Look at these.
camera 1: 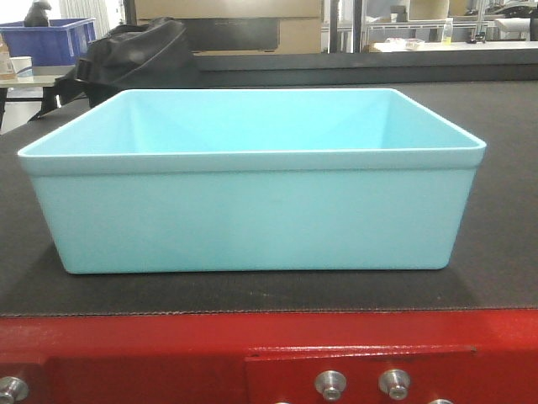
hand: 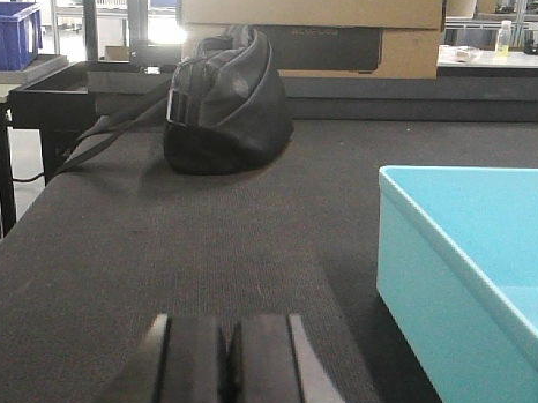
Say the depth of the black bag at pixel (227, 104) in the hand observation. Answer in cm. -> 76.5
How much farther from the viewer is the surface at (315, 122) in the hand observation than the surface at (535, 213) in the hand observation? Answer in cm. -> 55.1
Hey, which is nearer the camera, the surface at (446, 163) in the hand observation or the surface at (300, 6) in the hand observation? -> surface at (446, 163) in the hand observation
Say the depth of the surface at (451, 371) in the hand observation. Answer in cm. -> 34.5
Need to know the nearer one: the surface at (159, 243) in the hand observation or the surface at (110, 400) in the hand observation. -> surface at (110, 400) in the hand observation
